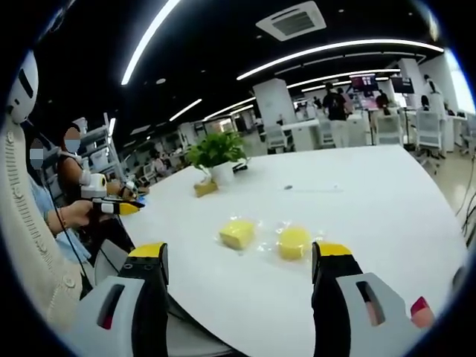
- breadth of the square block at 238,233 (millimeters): 100
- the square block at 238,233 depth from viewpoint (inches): 17
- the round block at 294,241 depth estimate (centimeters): 32
